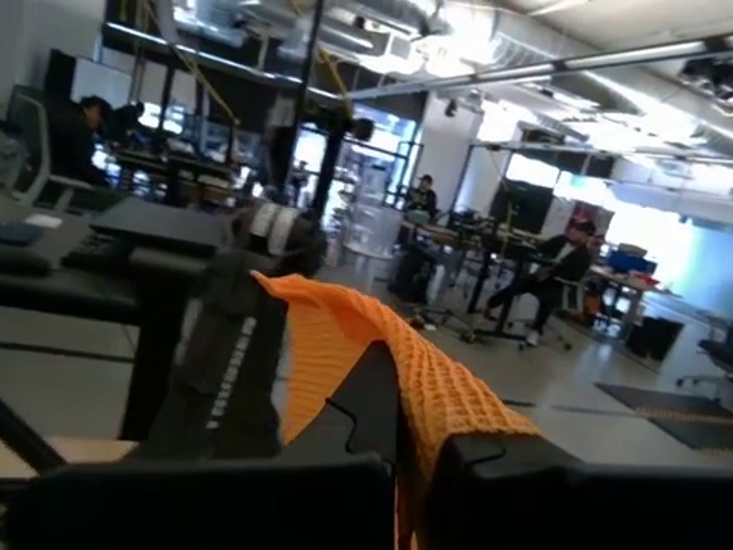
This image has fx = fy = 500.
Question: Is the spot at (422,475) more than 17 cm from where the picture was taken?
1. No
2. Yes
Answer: 1

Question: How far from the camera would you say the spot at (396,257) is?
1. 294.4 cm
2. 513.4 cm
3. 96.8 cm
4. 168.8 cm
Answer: 2

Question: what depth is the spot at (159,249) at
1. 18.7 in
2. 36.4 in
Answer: 2

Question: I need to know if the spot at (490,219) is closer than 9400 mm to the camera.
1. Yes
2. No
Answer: 1

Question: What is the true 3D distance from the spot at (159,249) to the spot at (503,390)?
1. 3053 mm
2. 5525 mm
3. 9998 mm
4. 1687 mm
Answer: 1

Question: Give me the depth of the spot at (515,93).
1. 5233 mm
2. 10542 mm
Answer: 1

